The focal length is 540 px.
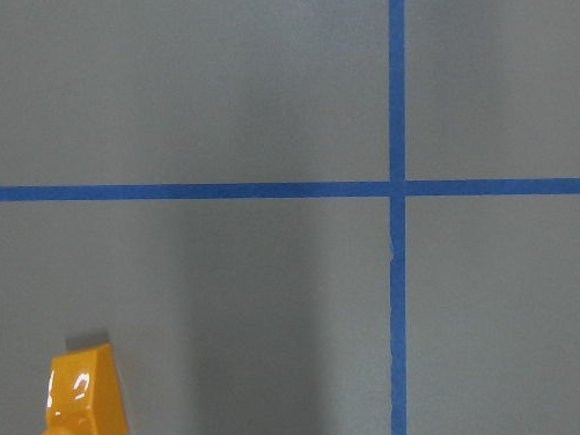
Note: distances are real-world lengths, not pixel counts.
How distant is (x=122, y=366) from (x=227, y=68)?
0.691 ft

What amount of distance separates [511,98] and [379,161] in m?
0.09

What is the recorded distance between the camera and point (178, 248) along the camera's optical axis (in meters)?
0.36

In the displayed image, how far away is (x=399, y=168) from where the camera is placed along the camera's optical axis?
337 mm

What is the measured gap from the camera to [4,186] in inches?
14.84

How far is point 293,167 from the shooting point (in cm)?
34.7

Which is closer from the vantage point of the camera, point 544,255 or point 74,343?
point 544,255

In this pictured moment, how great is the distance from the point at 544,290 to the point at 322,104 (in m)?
0.18

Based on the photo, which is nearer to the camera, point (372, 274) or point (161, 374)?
point (372, 274)

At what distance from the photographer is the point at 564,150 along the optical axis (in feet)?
1.06

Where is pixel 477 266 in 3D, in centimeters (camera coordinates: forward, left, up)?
(33.2, -11.8, -3.1)

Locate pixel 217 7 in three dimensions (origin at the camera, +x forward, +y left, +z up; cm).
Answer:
(35.2, 4.8, 13.8)

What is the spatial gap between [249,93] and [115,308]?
170 mm

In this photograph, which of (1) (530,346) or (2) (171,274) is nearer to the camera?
(1) (530,346)

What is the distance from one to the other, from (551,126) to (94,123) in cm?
29.7

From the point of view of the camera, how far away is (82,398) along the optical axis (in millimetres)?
339

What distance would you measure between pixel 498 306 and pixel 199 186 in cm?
20.7

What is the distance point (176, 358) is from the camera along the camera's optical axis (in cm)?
36.3

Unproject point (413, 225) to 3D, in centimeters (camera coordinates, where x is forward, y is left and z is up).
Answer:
(33.7, -7.9, -0.5)

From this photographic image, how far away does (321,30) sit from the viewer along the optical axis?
1.123 feet

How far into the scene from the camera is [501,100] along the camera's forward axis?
327mm
